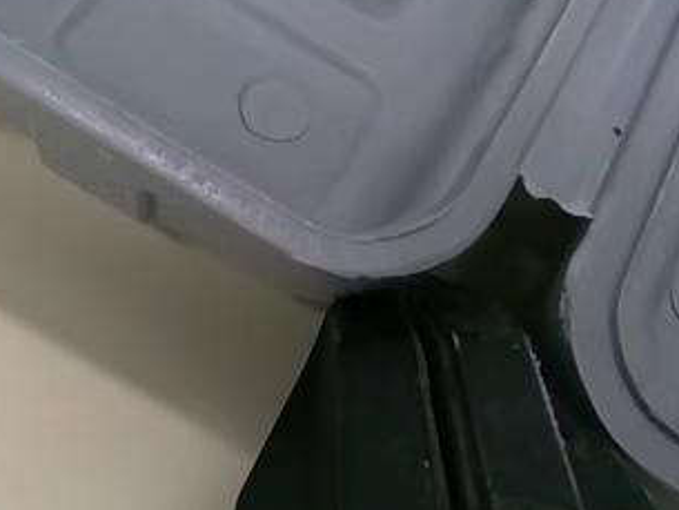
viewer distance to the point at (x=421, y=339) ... 3.3 inches.
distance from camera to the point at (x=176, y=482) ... 3.4 inches.
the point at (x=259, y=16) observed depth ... 3.9 inches.
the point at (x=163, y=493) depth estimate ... 3.4 inches.
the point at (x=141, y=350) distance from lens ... 3.6 inches.
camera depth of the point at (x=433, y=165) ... 3.5 inches.
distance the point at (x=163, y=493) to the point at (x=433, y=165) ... 1.7 inches.
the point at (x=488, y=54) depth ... 3.8 inches.
